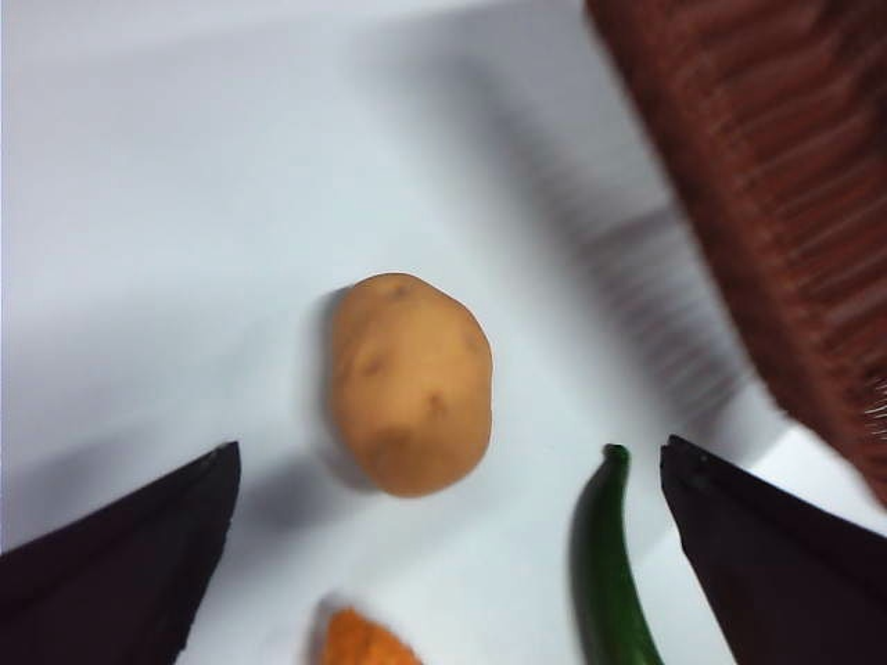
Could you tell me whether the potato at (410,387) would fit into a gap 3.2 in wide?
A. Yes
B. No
A

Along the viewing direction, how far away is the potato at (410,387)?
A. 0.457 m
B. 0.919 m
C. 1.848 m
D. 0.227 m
D

